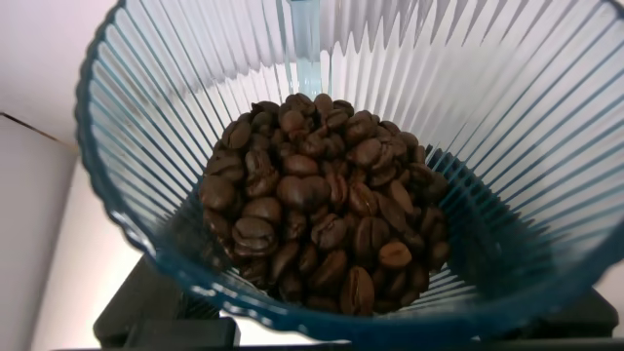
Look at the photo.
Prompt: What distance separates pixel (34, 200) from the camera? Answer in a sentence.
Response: The estimated depth of pixel (34, 200) from the camera is 35.6 centimeters.

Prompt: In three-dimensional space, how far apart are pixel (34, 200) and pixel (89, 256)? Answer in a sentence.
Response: The actual distance between pixel (34, 200) and pixel (89, 256) is close to 10.7 centimeters.

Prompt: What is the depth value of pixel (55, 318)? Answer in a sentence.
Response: From the look of it, pixel (55, 318) is 30.3 centimeters from the camera.

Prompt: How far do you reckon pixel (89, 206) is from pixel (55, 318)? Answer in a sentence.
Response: A straight line from pixel (89, 206) to pixel (55, 318) would be 11.8 centimeters long.

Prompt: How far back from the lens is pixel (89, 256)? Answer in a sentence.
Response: The scene depth at pixel (89, 256) is 32.3 centimeters.

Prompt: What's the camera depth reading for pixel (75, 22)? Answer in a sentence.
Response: Pixel (75, 22) has a depth from the camera of 28.8 centimeters.

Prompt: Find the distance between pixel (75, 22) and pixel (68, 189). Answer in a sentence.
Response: Between pixel (75, 22) and pixel (68, 189), the distance is 21.2 centimeters.

